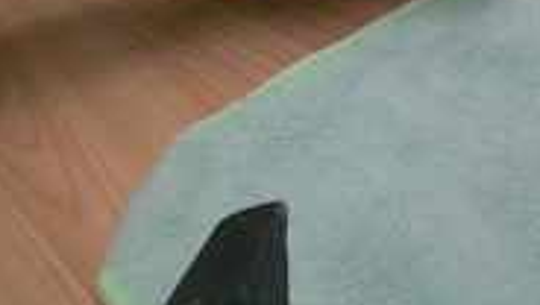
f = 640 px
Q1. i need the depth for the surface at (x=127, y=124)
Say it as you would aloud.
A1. twenty-five centimetres

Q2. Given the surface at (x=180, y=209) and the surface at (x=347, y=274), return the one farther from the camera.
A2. the surface at (x=180, y=209)

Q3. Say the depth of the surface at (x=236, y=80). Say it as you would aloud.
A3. twenty-six centimetres

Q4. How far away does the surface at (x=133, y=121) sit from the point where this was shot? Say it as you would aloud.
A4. twenty-five centimetres

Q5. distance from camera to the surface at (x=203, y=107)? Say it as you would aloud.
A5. twenty-five centimetres

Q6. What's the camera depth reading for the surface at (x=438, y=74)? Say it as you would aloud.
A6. twenty-three centimetres

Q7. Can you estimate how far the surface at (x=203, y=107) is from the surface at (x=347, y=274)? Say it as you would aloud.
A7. ten centimetres

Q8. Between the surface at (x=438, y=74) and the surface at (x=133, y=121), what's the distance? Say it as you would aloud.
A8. eleven centimetres

